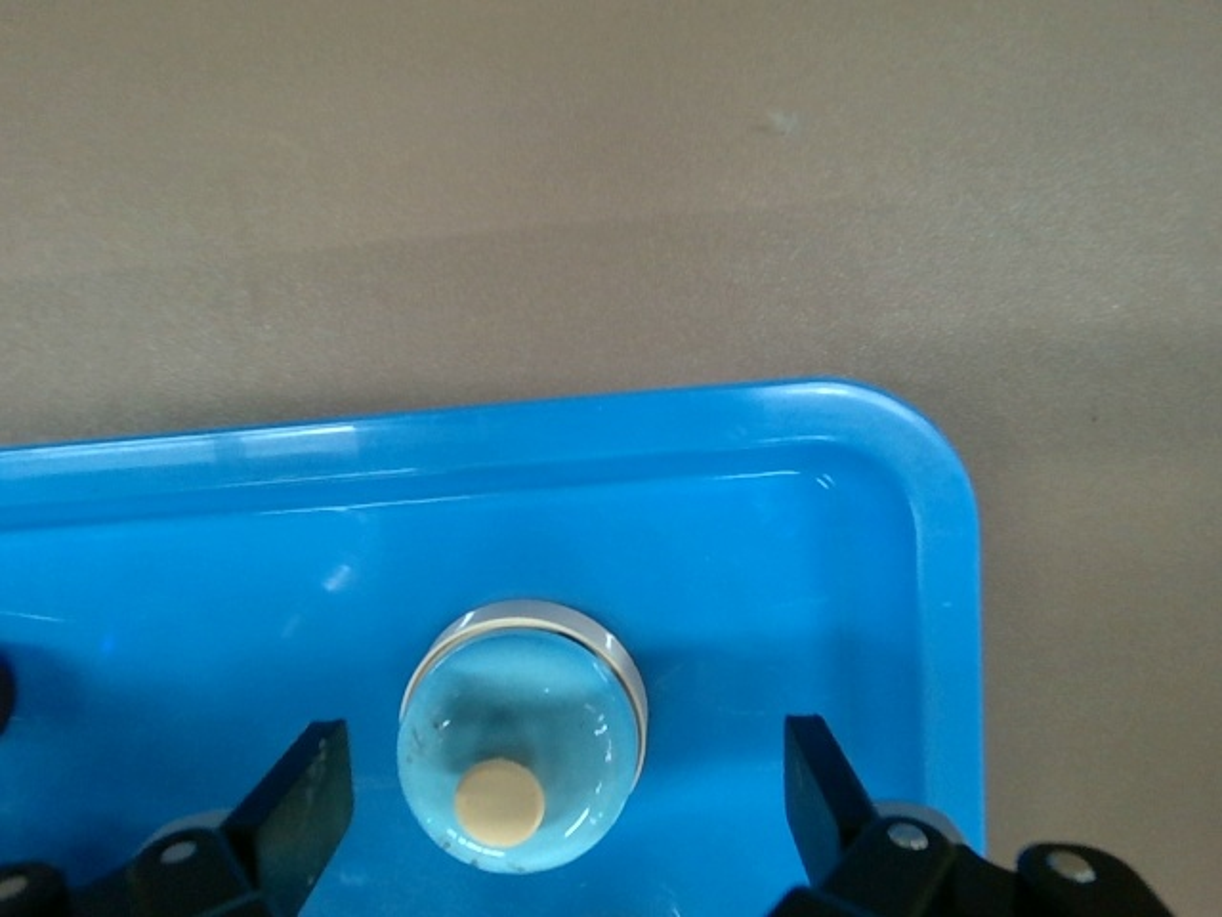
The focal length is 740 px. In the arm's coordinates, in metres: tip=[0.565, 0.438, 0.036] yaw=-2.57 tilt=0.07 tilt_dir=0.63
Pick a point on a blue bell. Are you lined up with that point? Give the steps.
Blue bell: pixel (520, 734)
Going straight down, the gripper lands at: (568, 725)
Offset right in the image: about -0.010 m
Offset up in the image: about -0.001 m
Image right, in the arm's axes = (cos(yaw), sin(yaw)) = (cos(-2.57), sin(-2.57)) = (-0.841, -0.541)
Image up, in the arm's axes = (-sin(yaw), cos(yaw)) = (0.541, -0.841)
Move = offset right * image right + offset up * image up = -0.010 * (-0.841, -0.541) + (-0.001) * (0.541, -0.841) = (0.008, 0.006) m
Goal = tip + move = (0.565, 0.438) + (0.008, 0.006) = (0.573, 0.444) m
Distance to move = sqrt(0.008^2 + 0.006^2) = 0.010 m
Lined up (within 0.02 m)? 0.010 < 0.02, so yes
